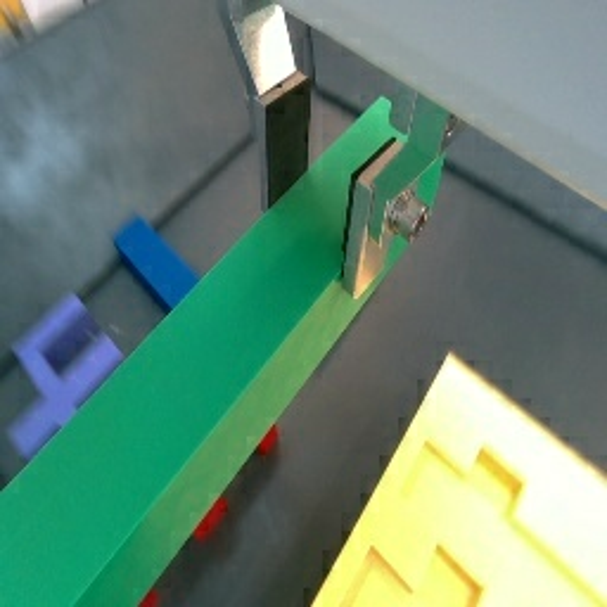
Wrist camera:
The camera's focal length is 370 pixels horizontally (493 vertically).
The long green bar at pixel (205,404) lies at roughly 113 millimeters from the camera.
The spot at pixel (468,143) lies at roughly 470 millimeters from the camera.
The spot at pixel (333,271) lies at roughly 133 millimeters from the camera.
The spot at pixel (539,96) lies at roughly 54 millimeters from the camera.
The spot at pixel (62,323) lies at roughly 380 millimeters from the camera.
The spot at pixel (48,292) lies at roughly 411 millimeters from the camera.
